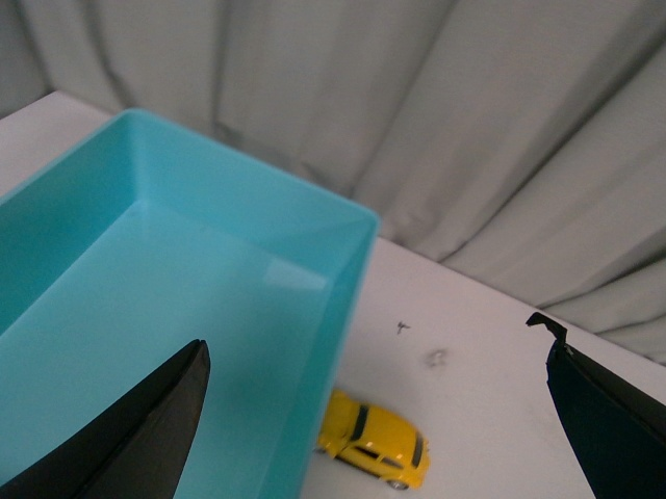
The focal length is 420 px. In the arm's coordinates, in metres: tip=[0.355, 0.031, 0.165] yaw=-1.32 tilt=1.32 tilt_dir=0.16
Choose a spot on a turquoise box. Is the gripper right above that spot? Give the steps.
Turquoise box: pixel (157, 282)
Where the gripper would land: below the image
Gap right in the image ≈ -0.093 m
Gap up in the image ≈ 0.193 m
Image right, in the arm's axes = (cos(yaw), sin(yaw)) = (cos(-1.32), sin(-1.32)) = (0.248, -0.969)
Image up, in the arm's axes = (-sin(yaw), cos(yaw)) = (0.969, 0.248)
Move = gap right · image right + gap up · image up = -0.093 · (0.248, -0.969) + 0.193 · (0.969, 0.248) = (0.164, 0.138) m
Target = tip + move = (0.355, 0.031) + (0.164, 0.138) = (0.519, 0.169) m
Distance to move = √(0.164² + 0.138²) = 0.214 m
Lined up (within 0.02 m)? 0.214 ≥ 0.02, so no
